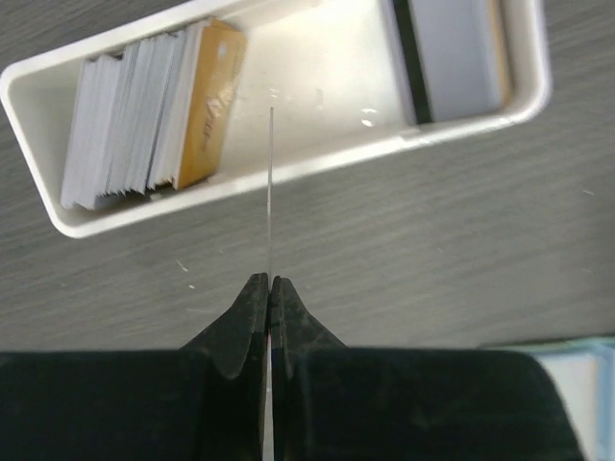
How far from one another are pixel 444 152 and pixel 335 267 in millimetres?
104

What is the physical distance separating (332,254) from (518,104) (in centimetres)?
14.3

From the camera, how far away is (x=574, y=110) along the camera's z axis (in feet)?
0.854

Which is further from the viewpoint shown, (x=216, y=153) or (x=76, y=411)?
(x=216, y=153)

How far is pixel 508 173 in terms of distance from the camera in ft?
0.895

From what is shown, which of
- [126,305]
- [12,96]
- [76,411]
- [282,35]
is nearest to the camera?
[76,411]

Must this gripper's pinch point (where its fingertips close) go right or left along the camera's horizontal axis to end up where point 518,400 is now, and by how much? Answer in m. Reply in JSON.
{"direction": "right", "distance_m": 0.031}

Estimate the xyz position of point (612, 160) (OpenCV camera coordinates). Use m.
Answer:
(0.186, -0.043, 0.268)

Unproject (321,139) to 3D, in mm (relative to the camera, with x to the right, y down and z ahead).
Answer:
(8, -58, 269)

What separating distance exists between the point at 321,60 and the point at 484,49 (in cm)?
9.1

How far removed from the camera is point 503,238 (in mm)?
285

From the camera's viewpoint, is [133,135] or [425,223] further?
[425,223]

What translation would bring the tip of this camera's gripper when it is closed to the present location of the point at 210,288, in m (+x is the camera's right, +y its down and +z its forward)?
(-0.057, 0.025, 0.157)

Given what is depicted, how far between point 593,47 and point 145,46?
0.823 ft

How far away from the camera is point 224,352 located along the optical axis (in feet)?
0.256

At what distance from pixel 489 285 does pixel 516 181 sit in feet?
0.237

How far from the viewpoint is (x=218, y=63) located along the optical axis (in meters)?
0.224

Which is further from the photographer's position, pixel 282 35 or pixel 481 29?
pixel 282 35

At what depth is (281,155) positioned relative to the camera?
27.2 cm

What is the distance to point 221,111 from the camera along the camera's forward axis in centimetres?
24.8

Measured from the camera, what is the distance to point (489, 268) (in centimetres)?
29.1

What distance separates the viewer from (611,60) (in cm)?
25.2

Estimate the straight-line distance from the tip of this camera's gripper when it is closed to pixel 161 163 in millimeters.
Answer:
110

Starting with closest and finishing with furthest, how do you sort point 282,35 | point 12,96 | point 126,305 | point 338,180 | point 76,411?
point 76,411
point 12,96
point 282,35
point 338,180
point 126,305

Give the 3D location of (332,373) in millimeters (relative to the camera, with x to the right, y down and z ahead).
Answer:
(2, 11, 33)

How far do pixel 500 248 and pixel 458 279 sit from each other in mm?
34

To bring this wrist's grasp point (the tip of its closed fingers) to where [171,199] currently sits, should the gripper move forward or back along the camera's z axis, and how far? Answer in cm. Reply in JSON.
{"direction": "forward", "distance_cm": 7.4}
